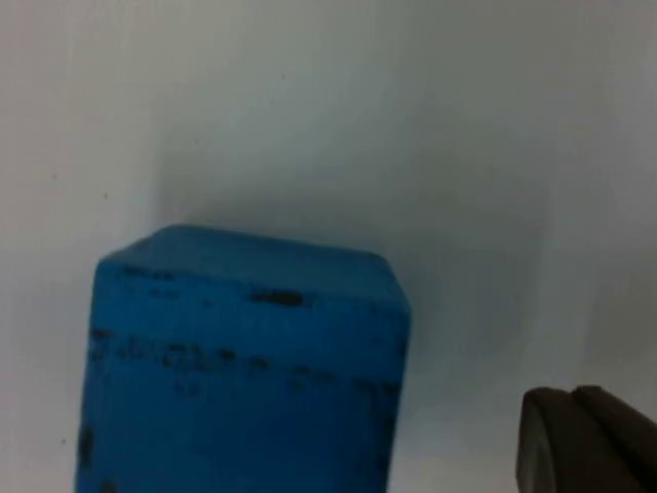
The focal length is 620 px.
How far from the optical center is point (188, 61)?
0.145m

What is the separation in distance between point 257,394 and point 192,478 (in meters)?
0.018

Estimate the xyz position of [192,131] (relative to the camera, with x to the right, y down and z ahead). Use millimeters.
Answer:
(-31, -31, 147)

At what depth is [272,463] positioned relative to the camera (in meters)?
0.103

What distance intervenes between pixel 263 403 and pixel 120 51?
0.091 m

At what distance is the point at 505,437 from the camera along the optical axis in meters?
0.154

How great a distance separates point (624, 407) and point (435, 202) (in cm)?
6.1

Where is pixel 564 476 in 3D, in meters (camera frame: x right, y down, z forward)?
(0.033, 0.030, 0.088)

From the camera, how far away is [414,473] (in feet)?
0.510

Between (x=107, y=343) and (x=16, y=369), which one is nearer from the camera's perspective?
(x=107, y=343)

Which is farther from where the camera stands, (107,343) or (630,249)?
(630,249)

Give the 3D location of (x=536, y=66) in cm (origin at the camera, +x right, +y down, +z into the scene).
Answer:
(4.8, -4.5, 14.3)

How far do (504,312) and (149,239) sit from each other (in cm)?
8.4

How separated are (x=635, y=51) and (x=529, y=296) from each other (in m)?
0.060

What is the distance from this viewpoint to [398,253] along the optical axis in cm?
14.9

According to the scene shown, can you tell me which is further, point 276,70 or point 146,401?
point 276,70

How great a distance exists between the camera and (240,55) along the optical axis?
5.68 inches

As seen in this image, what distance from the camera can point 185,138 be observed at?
147 millimetres

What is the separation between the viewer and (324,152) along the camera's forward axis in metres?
0.147

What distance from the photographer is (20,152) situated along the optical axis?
5.82 inches
